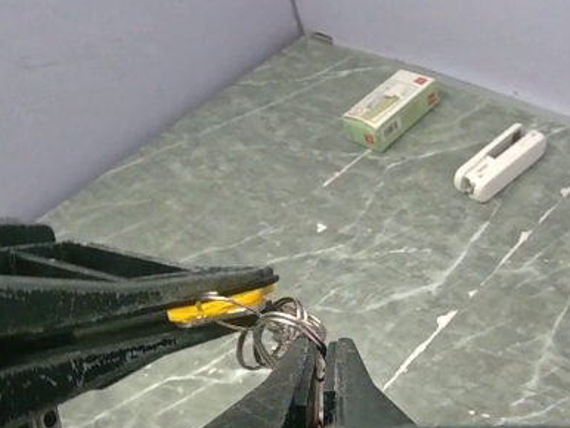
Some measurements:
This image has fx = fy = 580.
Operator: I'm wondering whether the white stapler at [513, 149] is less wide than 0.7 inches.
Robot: no
